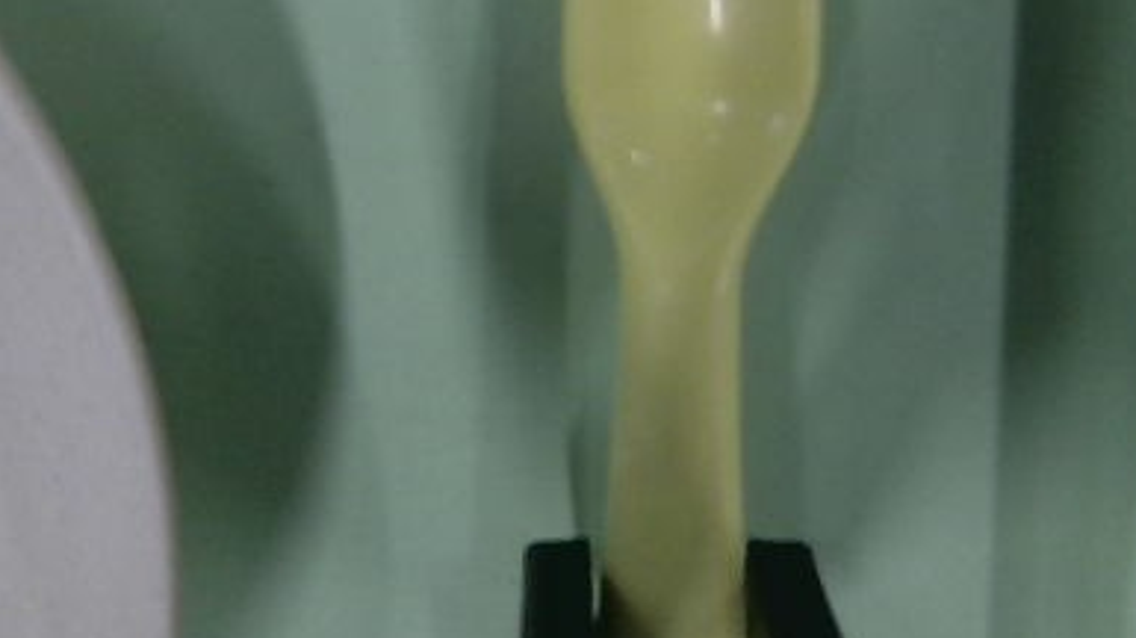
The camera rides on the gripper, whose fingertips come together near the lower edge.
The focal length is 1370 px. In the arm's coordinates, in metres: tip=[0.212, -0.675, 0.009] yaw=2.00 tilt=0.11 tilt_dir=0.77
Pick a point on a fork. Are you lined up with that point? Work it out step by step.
Fork: at (694, 1)
Spot straight below the gripper: (668, 634)
Error right in the picture ≈ 0.002 m
Error up in the picture ≈ 0.075 m
Picture right, in the arm's axes = (cos(yaw), sin(yaw)) = (cos(2.00), sin(2.00)) = (-0.416, 0.909)
Picture up, in the arm's axes = (-sin(yaw), cos(yaw)) = (-0.909, -0.416)
Move = error right × picture right + error up × picture up = 0.002 × (-0.416, 0.909) + 0.075 × (-0.909, -0.416) = (-0.069, -0.029) m
New position = tip + move = (0.212, -0.675) + (-0.069, -0.029) = (0.143, -0.704) m
Distance to move = √((-0.069)² + (-0.029)²) = 0.075 m
Lined up (within 0.02 m)? 0.075 ≥ 0.02, so no
